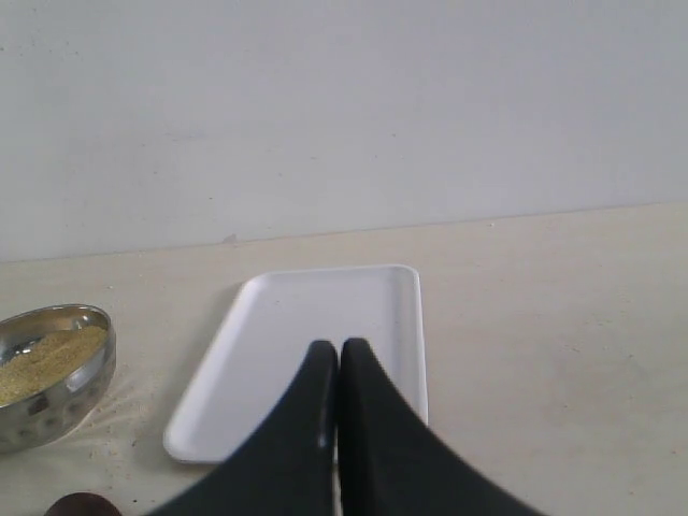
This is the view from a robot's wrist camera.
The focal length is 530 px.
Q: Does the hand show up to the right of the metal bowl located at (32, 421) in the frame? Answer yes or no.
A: Yes
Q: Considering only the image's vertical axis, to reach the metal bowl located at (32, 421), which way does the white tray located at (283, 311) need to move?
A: Down
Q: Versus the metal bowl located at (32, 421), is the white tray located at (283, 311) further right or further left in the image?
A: Right
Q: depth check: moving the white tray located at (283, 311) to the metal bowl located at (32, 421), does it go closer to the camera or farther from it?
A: Closer
